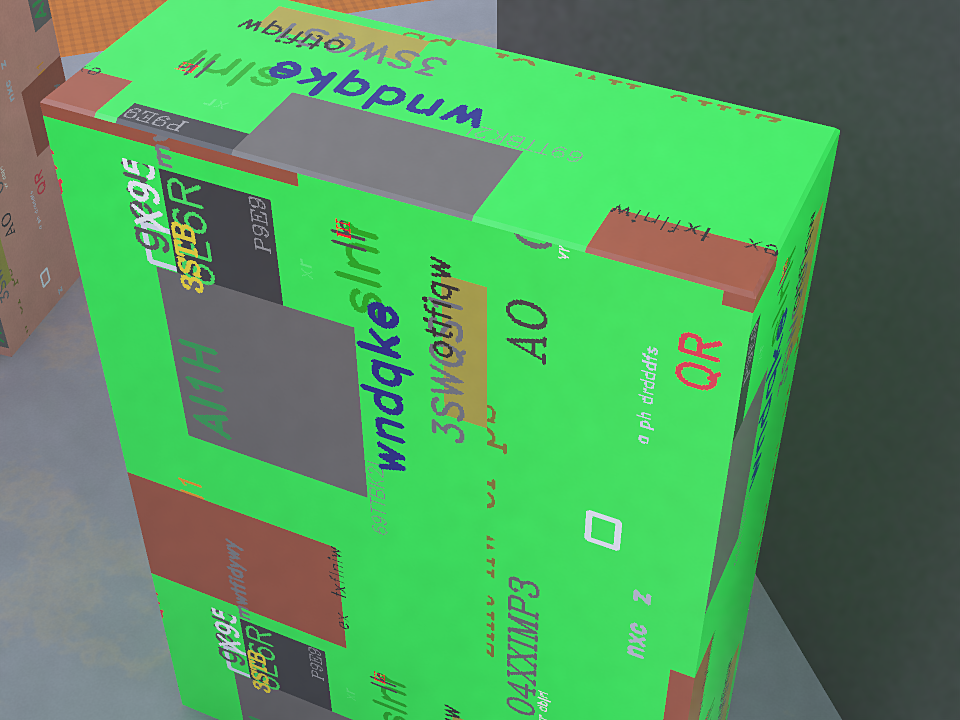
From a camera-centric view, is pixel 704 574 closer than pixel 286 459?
Yes

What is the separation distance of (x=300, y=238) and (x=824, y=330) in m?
0.163

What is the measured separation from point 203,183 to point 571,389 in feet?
0.272

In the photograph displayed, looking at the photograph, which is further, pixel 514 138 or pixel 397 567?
pixel 397 567

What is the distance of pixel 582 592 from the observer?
1.044 ft

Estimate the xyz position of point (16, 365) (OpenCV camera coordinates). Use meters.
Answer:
(-0.172, 0.002, 0.545)

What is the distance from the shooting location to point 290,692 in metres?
0.401

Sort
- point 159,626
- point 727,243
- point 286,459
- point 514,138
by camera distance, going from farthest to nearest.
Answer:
point 159,626 > point 286,459 > point 514,138 > point 727,243

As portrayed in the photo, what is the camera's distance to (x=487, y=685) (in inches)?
14.05

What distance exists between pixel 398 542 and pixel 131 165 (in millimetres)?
104

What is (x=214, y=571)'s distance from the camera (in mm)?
378

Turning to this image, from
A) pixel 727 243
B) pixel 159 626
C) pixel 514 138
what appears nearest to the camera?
pixel 727 243

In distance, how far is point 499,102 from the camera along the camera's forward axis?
0.292 m

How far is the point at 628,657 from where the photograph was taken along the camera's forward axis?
32.6 centimetres

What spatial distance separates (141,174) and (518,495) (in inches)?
3.98

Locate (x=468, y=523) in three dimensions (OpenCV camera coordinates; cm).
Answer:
(-0.3, 3.6, 32.0)

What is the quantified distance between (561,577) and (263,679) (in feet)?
0.398

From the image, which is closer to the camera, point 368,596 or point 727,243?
point 727,243

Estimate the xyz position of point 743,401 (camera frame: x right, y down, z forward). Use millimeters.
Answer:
(48, 8, 269)

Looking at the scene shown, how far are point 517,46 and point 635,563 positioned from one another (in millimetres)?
338

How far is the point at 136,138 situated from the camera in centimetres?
28.9

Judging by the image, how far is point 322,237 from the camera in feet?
0.931

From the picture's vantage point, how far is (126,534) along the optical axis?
0.483 meters
